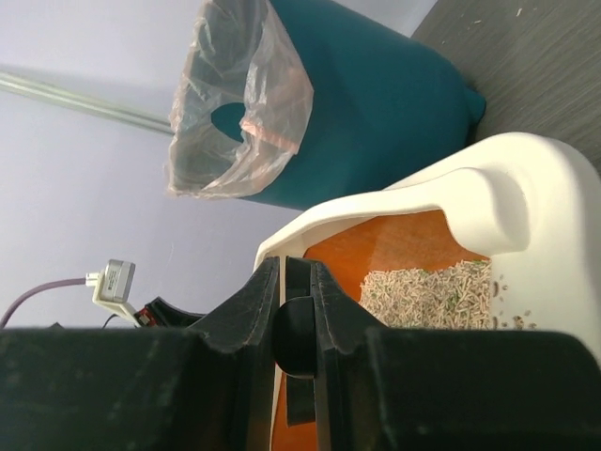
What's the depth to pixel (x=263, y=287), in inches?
4.3 inches

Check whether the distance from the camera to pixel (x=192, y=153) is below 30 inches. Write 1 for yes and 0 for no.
1

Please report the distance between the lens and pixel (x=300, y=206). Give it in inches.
14.9 inches

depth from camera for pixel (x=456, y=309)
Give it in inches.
12.9 inches

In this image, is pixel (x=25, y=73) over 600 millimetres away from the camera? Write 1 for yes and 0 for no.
1

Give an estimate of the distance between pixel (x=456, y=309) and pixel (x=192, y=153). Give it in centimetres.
26.5 centimetres

